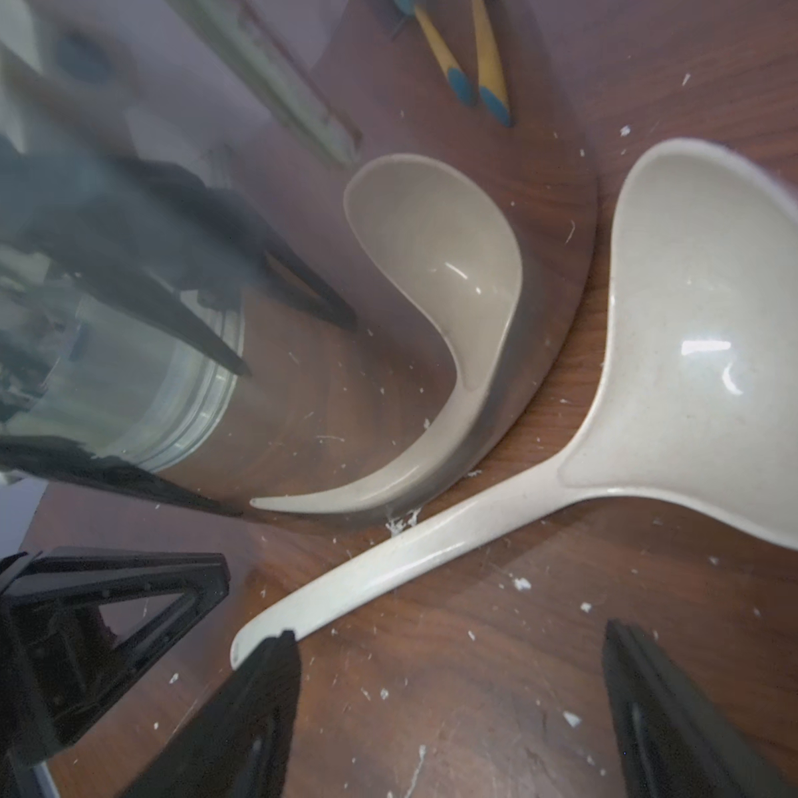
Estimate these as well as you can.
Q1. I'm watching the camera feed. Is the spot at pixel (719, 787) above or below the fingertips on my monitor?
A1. below

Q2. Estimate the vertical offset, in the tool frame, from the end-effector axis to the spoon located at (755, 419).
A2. up: 3.6 cm

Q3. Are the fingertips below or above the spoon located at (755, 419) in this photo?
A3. below

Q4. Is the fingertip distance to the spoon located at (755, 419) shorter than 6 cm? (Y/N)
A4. N

